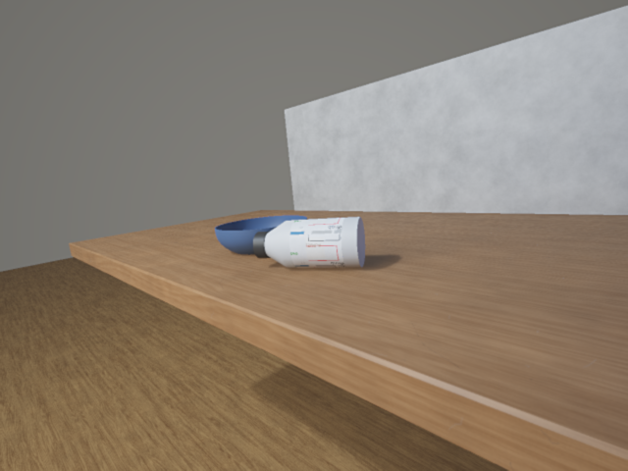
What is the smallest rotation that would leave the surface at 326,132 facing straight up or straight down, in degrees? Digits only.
90
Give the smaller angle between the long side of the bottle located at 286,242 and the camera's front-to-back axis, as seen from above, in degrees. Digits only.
72
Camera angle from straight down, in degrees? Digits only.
80
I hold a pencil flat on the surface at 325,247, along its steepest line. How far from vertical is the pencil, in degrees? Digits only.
1
